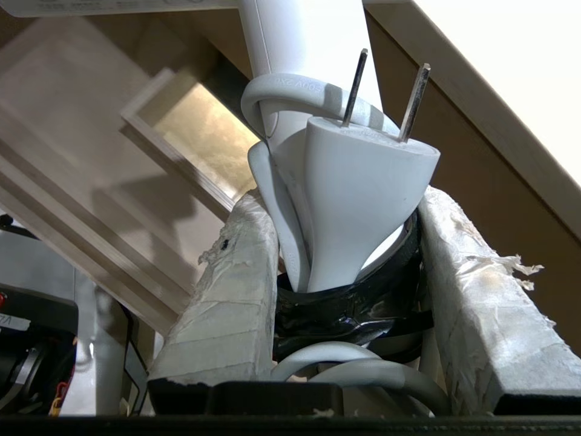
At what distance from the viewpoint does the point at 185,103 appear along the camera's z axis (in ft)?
2.41

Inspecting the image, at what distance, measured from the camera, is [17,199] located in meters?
0.51

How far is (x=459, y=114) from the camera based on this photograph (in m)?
0.31

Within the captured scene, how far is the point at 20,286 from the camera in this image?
0.66 metres

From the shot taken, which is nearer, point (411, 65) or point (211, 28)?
point (411, 65)

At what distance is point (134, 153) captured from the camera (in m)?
0.69

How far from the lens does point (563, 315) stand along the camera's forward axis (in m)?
0.47

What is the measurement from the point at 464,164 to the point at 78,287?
623 mm

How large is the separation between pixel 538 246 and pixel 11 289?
29.64 inches

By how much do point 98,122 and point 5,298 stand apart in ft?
1.05

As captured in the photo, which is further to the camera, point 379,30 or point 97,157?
point 97,157

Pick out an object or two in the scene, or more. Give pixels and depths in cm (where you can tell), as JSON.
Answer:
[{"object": "plug", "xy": [360, 182]}, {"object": "drawer", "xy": [49, 115], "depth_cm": 66.4}, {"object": "hair dryer", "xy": [302, 42]}]

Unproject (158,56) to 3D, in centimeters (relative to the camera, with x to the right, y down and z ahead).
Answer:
(-22.5, -27.7, 69.2)

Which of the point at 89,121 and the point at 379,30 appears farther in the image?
the point at 89,121

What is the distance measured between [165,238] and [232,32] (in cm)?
36.5

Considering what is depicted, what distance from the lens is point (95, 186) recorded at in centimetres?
67.8

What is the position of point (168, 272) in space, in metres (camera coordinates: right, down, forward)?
(-0.210, 0.096, 0.701)

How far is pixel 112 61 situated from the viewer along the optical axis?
67.8 cm
